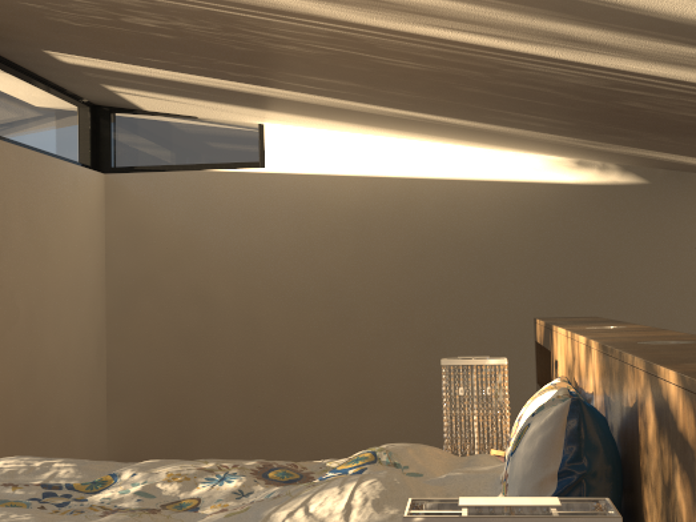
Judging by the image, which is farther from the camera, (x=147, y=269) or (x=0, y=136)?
(x=147, y=269)

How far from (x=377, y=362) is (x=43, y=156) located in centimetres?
254

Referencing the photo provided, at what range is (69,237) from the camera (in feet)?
24.0

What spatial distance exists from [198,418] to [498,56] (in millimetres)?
4002

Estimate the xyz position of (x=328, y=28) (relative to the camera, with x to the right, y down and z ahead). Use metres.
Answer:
(-0.08, -0.93, 4.65)

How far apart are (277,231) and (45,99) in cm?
176

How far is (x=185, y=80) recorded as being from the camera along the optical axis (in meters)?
6.49

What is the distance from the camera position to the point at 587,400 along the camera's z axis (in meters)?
3.30

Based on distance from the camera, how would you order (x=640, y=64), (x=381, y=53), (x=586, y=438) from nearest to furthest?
(x=586, y=438)
(x=640, y=64)
(x=381, y=53)

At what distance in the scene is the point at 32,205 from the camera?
21.9 ft

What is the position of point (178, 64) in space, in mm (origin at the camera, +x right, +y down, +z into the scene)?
(-868, -1009, 5979)

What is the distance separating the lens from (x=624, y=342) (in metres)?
2.91

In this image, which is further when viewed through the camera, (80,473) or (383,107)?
(383,107)

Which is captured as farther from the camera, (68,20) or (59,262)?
(59,262)

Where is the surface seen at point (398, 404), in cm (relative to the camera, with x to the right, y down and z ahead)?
(33, 93, 778)

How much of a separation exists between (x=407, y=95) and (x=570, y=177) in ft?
6.75

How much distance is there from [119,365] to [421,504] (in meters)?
6.75

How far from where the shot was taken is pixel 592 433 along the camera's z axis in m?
2.28

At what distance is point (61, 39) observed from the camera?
18.6 ft

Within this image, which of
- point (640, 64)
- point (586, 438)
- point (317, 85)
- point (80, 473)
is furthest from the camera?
point (317, 85)

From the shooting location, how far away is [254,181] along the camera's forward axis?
7922 mm

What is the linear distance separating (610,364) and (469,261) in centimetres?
504

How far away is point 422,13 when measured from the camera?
13.8ft
